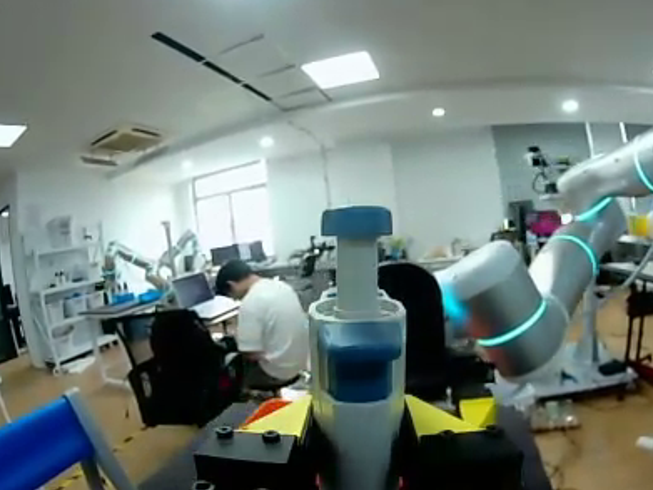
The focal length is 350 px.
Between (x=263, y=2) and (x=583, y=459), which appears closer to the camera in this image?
(x=583, y=459)

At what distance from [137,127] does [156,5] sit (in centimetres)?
217.6

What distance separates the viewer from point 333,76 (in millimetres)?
3011

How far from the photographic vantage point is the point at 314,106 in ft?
12.490

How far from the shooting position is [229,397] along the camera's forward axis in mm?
1500

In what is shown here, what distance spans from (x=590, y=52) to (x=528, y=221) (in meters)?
2.725

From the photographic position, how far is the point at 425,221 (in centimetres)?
509.2

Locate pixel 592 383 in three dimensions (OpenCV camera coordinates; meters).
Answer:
(1.596, 0.826, 1.581)

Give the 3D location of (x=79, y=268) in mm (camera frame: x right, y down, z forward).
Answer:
(-3382, 258, 3976)

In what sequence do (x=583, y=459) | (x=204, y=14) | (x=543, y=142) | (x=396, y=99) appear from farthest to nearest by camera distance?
(x=543, y=142), (x=396, y=99), (x=204, y=14), (x=583, y=459)

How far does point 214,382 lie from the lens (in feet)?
4.619

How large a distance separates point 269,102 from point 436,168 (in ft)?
8.835

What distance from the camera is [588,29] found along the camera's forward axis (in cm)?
188.1

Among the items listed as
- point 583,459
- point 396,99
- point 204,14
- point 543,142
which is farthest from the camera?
point 543,142

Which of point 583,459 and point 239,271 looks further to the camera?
point 239,271

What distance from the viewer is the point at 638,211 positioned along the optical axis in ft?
13.238

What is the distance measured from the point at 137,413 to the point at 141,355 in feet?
4.346

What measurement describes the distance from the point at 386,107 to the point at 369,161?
1373mm

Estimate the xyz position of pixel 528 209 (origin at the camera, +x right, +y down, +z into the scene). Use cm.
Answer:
(296.2, -55.7, 462.2)

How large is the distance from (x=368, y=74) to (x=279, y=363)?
8.614 feet

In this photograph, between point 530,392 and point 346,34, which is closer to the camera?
point 530,392

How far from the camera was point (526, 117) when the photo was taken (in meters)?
4.315

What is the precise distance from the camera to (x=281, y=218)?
560.5 cm
